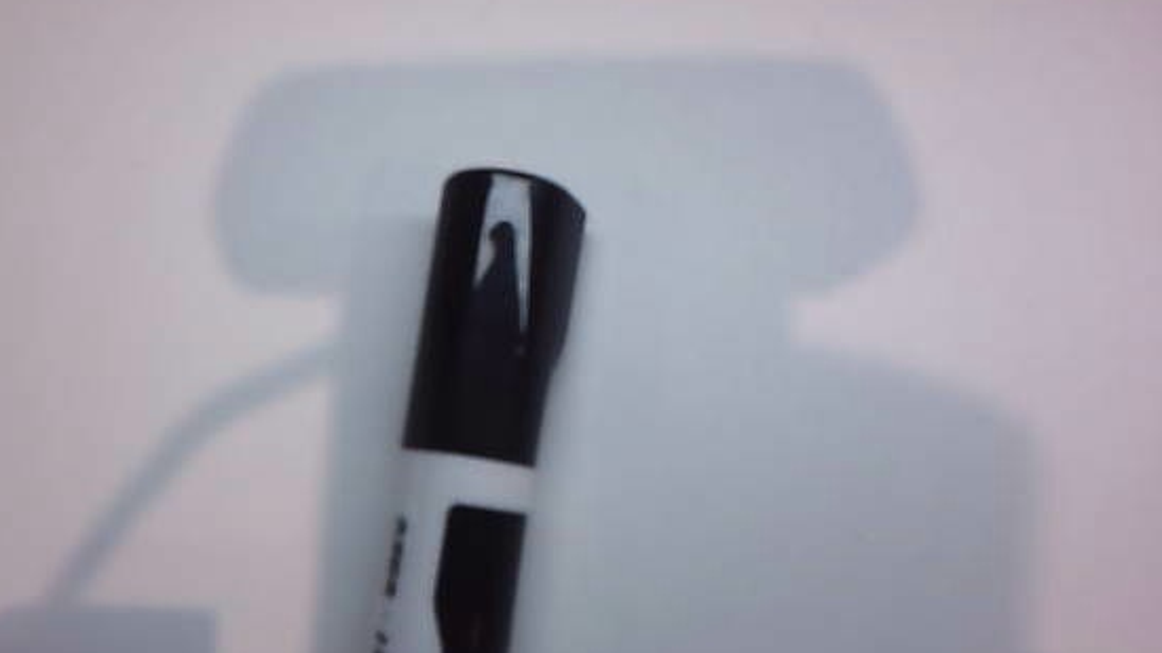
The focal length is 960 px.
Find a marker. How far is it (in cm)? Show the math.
Position in the image: (508, 239)
Opposite edges: (395, 522), (523, 542)
Span in the image = sqrt((523 - 395)^2 + (542 - 522)^2) = 130 px
True span: about 1.4 cm
Distance from the camera = focal length * true span / span in the image = 960 * 1.4 / 130 = 10.3 cm
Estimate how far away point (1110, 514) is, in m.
0.109
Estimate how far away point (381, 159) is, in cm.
12.3
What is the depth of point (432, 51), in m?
0.124
